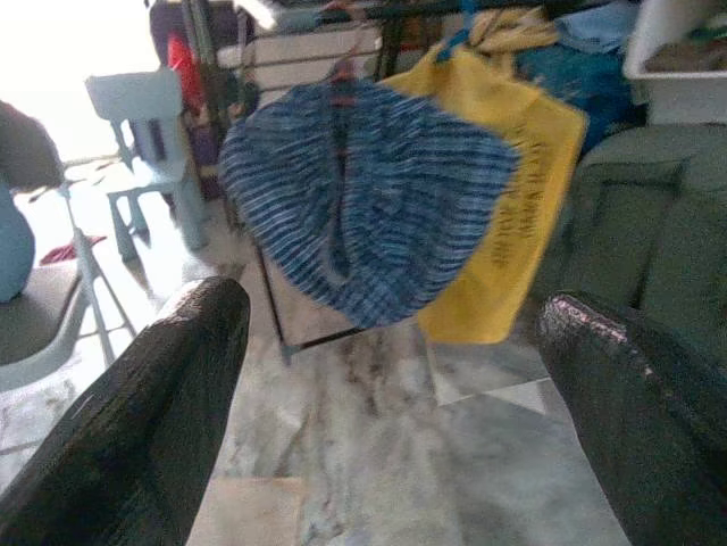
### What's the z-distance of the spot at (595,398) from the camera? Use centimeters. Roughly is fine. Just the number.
8

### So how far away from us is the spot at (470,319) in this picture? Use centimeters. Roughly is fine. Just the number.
80

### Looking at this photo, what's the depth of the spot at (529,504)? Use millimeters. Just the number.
845

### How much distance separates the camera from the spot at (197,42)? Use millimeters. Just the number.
1129

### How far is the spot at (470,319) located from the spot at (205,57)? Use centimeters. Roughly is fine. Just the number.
93

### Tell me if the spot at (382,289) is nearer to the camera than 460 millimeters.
no

